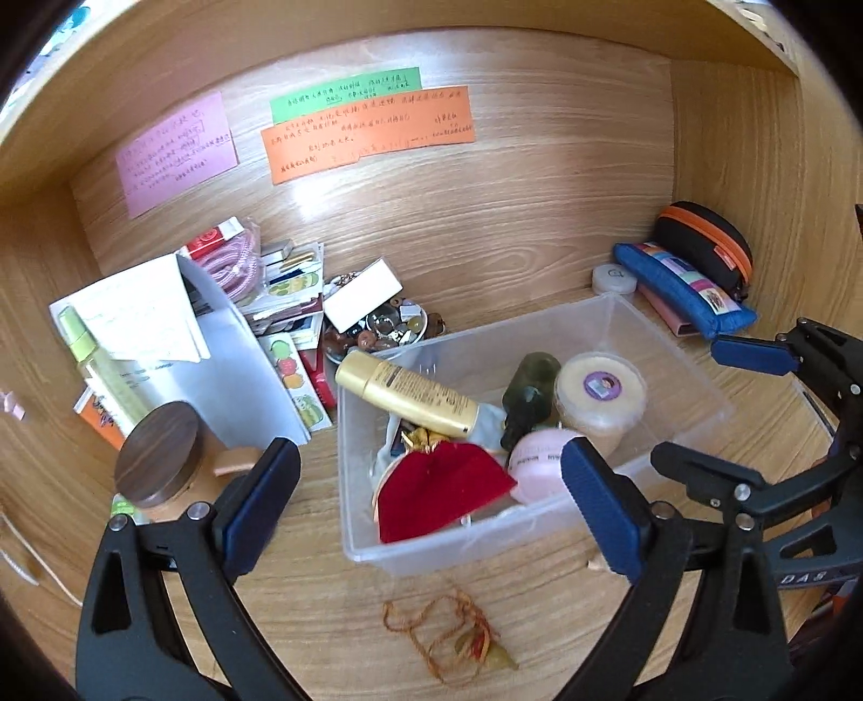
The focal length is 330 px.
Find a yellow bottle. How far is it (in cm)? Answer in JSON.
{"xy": [415, 398], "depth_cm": 22.2}
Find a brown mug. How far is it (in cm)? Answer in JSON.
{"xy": [172, 463], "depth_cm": 14.6}
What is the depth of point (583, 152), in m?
0.32
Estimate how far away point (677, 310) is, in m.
0.31
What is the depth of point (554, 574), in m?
0.17
